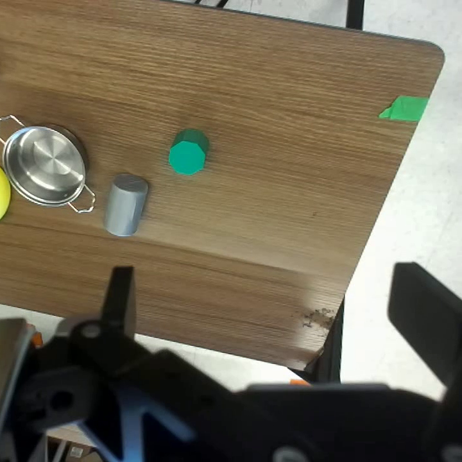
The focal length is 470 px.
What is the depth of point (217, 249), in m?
0.597
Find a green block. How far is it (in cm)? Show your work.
Pixel: (190, 146)
Endpoints: (182, 174), (194, 129)
Size in the image = sqrt((194 - 182)^2 + (174 - 129)^2) = 47 px
Physical size ≈ 5.1 cm
Depth = focal length * physical size / size in the image = 470 * 5.1 / 47 = 51.0 cm
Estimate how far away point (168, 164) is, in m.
0.546
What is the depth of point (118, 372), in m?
0.095
